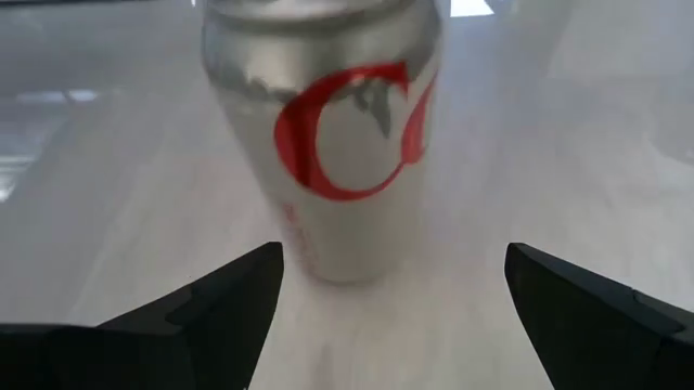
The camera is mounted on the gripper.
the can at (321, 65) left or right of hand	left
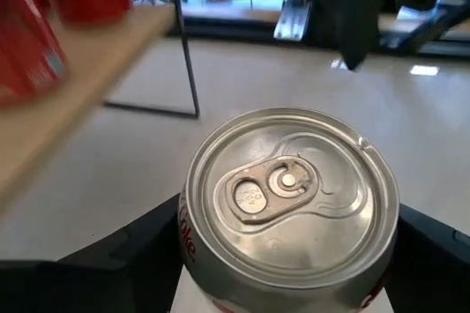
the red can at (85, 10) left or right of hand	left
